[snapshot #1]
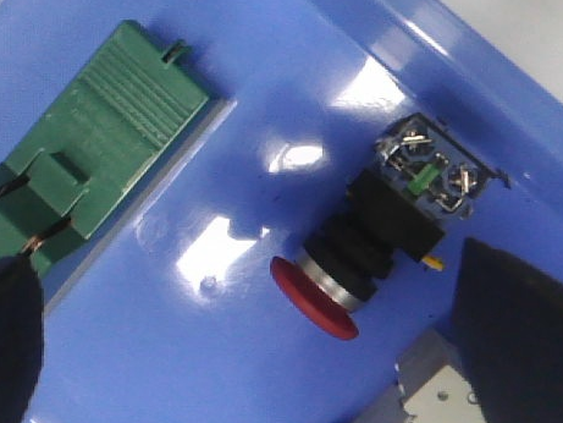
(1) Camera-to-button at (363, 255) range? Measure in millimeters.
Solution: I'd say 202 millimeters.
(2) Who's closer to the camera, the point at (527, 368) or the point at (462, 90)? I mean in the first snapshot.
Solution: the point at (527, 368)
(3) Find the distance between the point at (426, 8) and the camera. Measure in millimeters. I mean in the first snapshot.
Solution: 194 millimeters.
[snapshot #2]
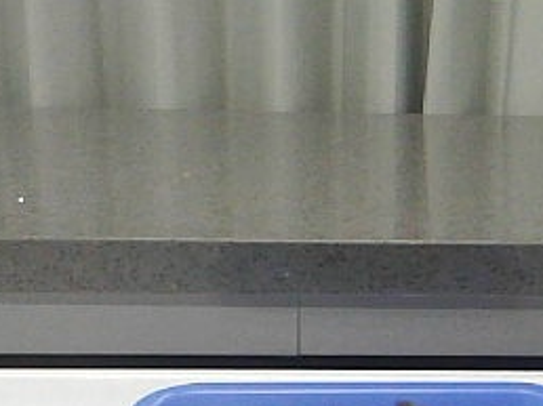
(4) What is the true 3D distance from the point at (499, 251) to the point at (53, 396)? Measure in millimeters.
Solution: About 312 millimeters.
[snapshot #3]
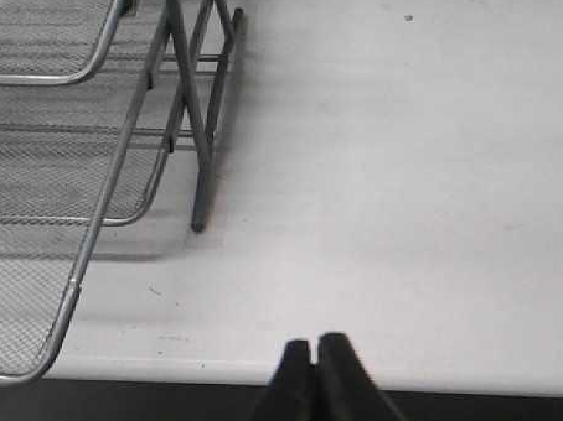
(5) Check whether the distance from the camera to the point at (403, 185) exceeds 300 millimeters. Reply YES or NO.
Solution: YES
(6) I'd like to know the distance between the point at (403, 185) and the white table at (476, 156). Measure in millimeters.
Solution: Estimated: 70 millimeters.
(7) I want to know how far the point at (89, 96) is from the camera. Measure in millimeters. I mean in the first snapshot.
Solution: 203 millimeters from the camera.
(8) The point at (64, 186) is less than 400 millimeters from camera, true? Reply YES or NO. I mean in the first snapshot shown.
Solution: YES
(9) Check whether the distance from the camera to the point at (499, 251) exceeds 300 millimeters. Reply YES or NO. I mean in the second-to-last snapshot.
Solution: YES
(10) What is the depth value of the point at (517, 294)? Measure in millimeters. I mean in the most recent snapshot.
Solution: 428 millimeters.
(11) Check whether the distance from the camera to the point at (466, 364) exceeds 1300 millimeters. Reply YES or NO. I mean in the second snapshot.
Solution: NO
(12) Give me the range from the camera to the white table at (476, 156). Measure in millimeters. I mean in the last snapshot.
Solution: Estimated at 509 millimeters.
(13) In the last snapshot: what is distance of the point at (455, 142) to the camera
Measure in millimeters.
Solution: Roughly 521 millimeters from the viewpoint.
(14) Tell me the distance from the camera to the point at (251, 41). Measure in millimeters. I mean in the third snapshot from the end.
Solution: Around 225 millimeters.
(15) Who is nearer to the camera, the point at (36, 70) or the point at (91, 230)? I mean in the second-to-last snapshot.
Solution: That's the point at (91, 230).
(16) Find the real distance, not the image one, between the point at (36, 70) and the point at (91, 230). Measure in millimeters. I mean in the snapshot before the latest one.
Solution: I get 595 millimeters.
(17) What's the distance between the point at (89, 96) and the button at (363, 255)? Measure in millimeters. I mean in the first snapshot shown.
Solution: It's about 108 millimeters.
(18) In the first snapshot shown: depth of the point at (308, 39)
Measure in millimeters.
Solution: Approximately 223 millimeters.
